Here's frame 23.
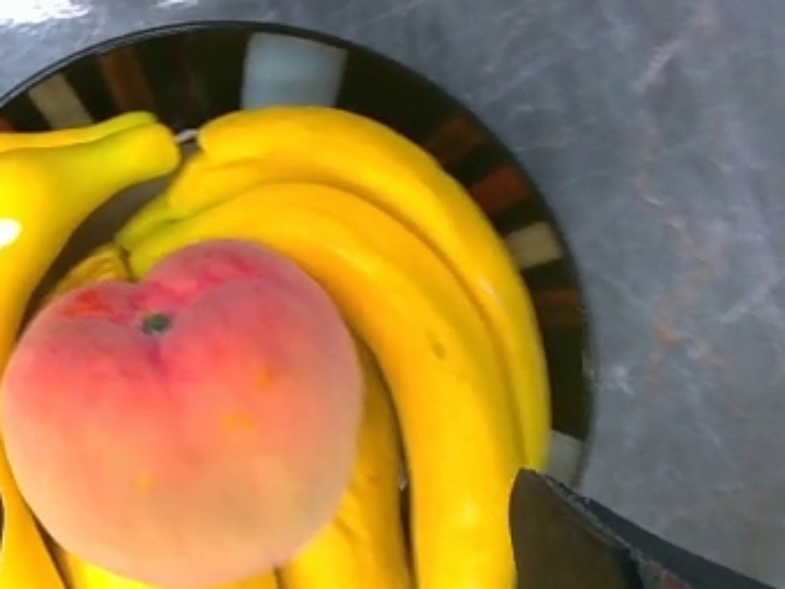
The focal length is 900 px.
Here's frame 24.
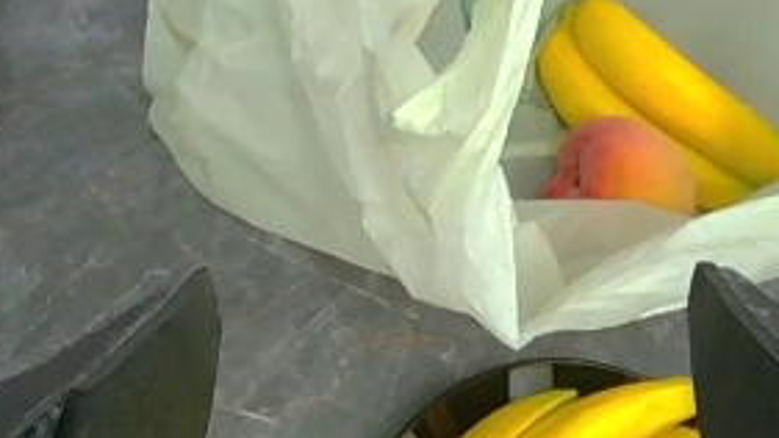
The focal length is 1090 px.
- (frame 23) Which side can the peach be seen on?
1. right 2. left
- 2. left
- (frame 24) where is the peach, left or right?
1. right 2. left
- 1. right
